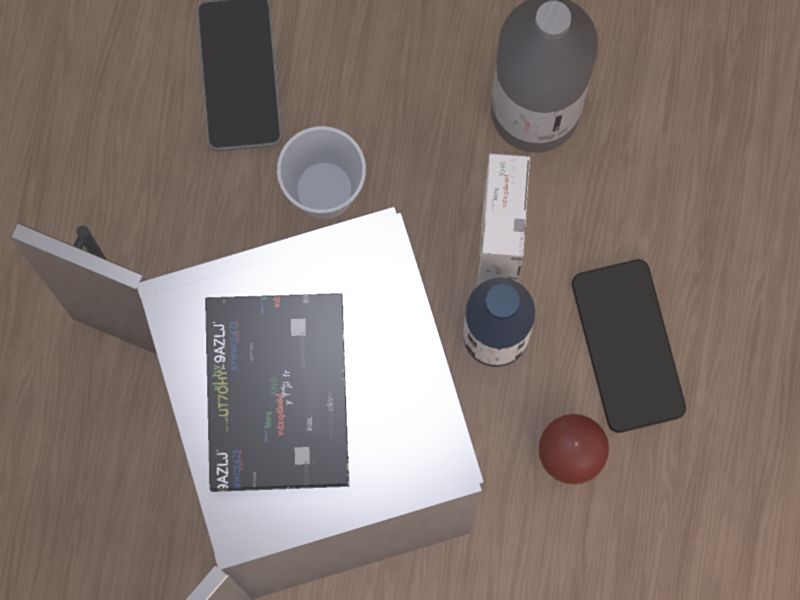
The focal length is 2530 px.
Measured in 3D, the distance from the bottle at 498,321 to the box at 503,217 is 0.3 feet.
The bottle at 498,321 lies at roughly 7.5 feet from the camera.
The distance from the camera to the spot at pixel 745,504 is 7.9 feet.
